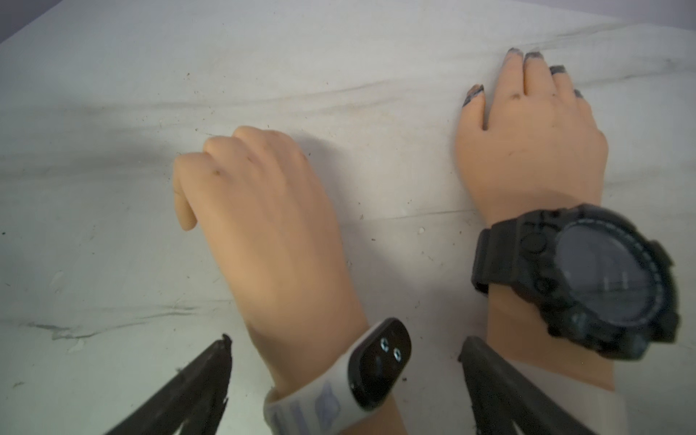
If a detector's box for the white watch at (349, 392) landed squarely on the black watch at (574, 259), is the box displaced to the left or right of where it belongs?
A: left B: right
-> B: right
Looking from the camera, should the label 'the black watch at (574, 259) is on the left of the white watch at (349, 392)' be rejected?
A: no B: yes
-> B: yes
